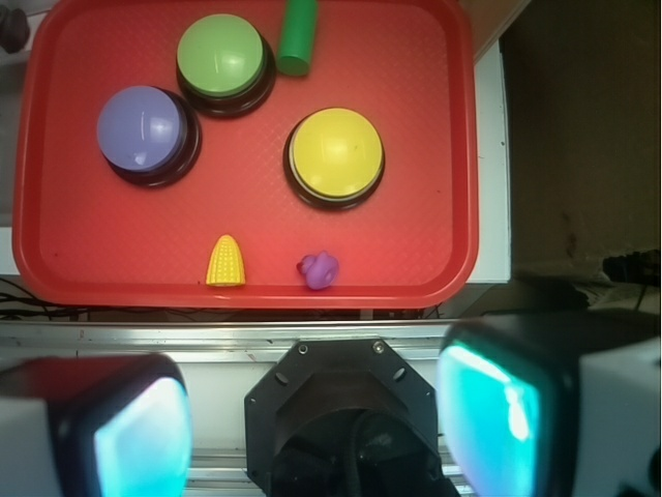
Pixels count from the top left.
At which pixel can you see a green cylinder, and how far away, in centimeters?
[297, 36], 28.0 centimetres
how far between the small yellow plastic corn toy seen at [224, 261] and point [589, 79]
37.2 centimetres
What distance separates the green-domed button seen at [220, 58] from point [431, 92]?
18.9 centimetres
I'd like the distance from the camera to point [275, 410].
25.7 centimetres
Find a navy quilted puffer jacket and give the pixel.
No navy quilted puffer jacket in this image
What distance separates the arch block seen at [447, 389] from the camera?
Arch block not visible
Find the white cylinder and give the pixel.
No white cylinder visible
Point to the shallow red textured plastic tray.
[434, 134]
